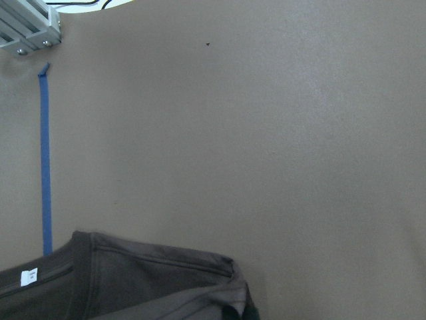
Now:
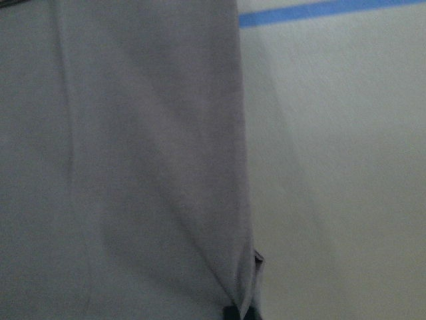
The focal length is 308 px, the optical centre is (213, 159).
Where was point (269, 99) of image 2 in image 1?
out of view
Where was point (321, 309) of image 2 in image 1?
out of view
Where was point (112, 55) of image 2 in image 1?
out of view
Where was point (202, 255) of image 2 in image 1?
out of view
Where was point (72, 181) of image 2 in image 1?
out of view
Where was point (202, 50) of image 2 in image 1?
out of view
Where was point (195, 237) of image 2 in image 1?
out of view
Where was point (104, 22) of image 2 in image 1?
out of view
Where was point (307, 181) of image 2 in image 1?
out of view
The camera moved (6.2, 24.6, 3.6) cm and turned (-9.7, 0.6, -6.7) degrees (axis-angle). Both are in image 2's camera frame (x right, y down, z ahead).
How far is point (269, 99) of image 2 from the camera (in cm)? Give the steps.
In image 1: out of view, so can't triangulate
Depth ≈ 19.5 cm
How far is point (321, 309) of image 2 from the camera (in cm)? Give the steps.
In image 1: out of view, so can't triangulate
Depth ≈ 17.9 cm
